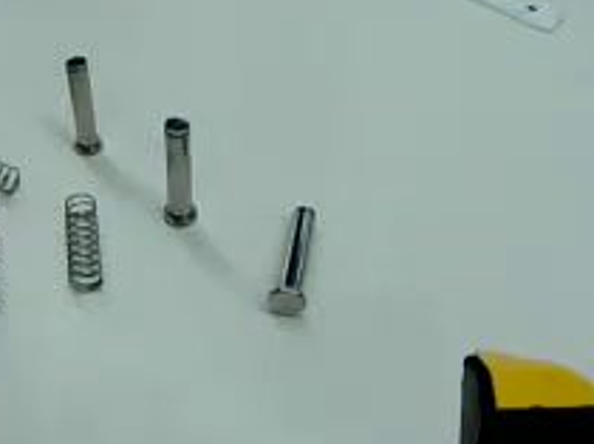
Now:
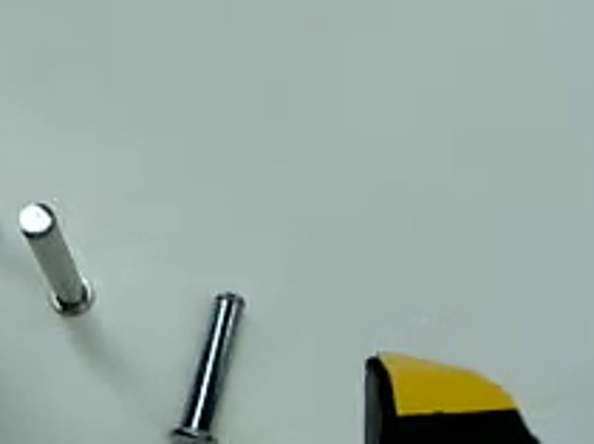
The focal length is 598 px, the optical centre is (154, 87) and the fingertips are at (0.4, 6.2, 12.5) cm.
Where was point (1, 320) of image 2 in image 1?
[120, 231]
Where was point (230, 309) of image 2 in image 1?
[307, 217]
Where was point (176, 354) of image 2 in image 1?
[265, 252]
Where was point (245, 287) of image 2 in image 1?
[315, 206]
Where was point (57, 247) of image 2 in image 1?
[184, 160]
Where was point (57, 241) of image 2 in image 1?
[186, 155]
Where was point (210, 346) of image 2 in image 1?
[293, 241]
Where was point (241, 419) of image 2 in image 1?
[321, 295]
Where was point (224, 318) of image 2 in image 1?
[304, 222]
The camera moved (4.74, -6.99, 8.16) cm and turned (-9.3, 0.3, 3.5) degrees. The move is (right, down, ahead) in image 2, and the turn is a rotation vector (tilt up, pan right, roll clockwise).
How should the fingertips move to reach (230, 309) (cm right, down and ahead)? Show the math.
Same point in image 1: (307, 217)
Lens distortion: large, but it mostly cancels out here
With the camera's turn undone = (307, 217) rotated by (9.3, -0.3, -3.5) degrees = (305, 109)
Shift in y = 109 - 309 = -200 px
Pixels from centre = 109 - 87 = 22 px
Depth = (focal length · move down - pixels from centre · move ahead) / shift = (598 · (-6.99) - 22 · 8.16) / (-200) = (-4180.02 - 179.52) / (-200) = -4359.54 / (-200) = 21.8 cm
Right of the camera ≈ 2.9 cm
Down from the camera ≈ 8.6 cm
Offset = (right, down, depth) - fingertips = (2.9, 8.6, 21.8) - (0.4, 6.2, 12.5) = (2.5, 2.4, 9.3) cm
Would the fingertips close on that exact spot? no
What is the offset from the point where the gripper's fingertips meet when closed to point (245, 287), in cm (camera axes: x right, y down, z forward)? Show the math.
Same point in image 1: (315, 206)
Lens distortion: small
With the camera's turn undone = (315, 206) rotated by (9.3, -0.3, -3.5) degrees = (313, 98)
Shift in y = 98 - 287 = -189 px
Pixels from centre = 98 - 87 = 11 px
Depth = (focal length · move down - pixels from centre · move ahead) / shift = (598 · (-6.99) - 11 · 8.16) / (-189) = (-4180.02 - 89.76) / (-189) = -4269.78 / (-189) = 22.6 cm
Right of the camera ≈ 3.6 cm
Down from the camera ≈ 8.0 cm
Offset = (right, down, depth) - fingertips = (3.6, 8.0, 22.6) - (0.4, 6.2, 12.5) = (3.2, 1.8, 10.1) cm
Would the fingertips close on that exact spot? no
